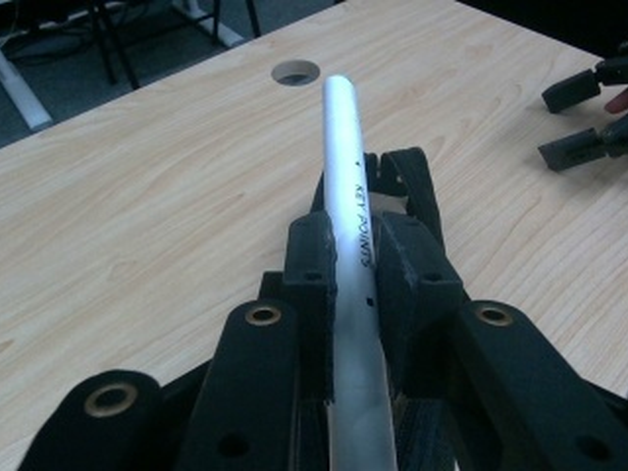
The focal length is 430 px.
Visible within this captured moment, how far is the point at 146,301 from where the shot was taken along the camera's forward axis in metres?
0.272

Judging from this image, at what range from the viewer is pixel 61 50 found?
165.4cm

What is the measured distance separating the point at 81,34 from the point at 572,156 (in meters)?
1.969

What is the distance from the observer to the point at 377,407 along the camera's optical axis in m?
0.088

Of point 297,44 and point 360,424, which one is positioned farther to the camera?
point 297,44

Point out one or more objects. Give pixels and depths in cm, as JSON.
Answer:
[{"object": "silver-white pen", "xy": [342, 138], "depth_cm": 15.8}]

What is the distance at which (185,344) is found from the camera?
0.253 meters

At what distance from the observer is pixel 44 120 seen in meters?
1.355

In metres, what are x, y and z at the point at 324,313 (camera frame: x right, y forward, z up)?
(0.002, 0.079, -0.014)

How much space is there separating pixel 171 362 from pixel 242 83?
0.287 meters

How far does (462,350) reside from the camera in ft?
0.234

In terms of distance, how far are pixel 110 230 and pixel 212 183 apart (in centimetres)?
8.3

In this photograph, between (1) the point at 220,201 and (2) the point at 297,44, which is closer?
(1) the point at 220,201

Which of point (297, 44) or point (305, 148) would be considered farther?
point (297, 44)

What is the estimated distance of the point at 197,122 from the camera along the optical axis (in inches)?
15.25

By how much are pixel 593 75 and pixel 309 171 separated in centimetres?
25.2

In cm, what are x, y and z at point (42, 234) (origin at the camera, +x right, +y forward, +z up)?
(-19.8, 30.8, 0.1)

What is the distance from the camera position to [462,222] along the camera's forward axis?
0.306 m
